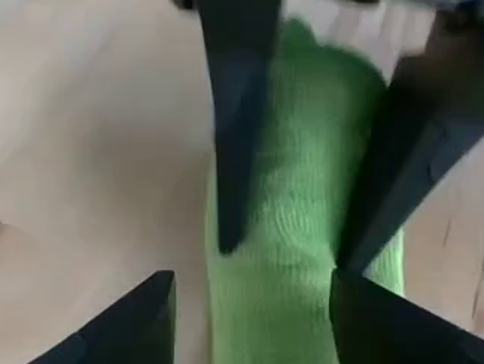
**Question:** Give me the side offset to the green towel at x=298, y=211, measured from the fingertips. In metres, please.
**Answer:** Right by 0.015 metres

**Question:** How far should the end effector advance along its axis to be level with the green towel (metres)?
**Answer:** 0.027 metres

